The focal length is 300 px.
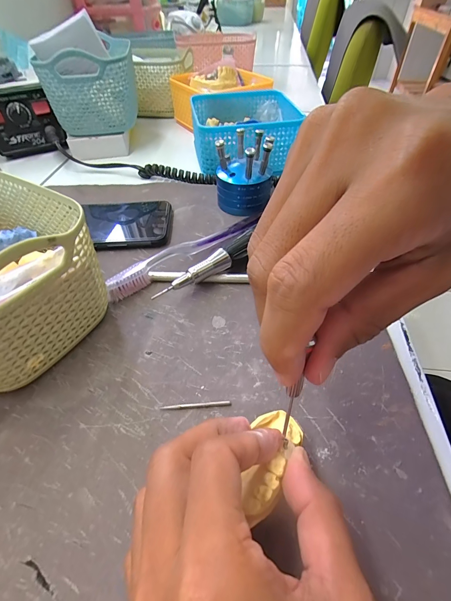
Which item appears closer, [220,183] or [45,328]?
[45,328]

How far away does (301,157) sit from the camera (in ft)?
0.344

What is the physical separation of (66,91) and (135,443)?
0.417m

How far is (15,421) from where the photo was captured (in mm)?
181

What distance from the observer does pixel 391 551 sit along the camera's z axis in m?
0.137

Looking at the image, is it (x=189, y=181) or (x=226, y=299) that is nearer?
(x=226, y=299)

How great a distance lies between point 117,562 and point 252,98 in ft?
1.679

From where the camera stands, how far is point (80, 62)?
34.8 centimetres

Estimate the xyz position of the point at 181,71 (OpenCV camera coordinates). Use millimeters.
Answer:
(-73, -383, 501)

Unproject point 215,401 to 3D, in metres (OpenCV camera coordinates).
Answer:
(-0.006, 0.062, 0.185)

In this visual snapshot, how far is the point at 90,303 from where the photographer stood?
20.4 cm

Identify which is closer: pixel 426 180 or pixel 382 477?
pixel 426 180

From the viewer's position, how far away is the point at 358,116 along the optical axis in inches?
3.19

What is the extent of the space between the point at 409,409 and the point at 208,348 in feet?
0.430

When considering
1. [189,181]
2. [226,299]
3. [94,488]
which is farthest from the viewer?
[189,181]

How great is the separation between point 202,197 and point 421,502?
327 mm

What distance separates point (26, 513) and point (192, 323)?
0.140 m

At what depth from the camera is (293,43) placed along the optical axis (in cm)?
157.4

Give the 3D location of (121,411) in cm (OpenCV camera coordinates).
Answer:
(-6.3, 6.8, 18.3)

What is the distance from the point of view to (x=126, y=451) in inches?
6.63

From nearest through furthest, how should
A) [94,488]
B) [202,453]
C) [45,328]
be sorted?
[202,453] → [94,488] → [45,328]

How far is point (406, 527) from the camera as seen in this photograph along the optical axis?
14.3cm

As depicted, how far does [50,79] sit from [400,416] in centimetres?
49.2
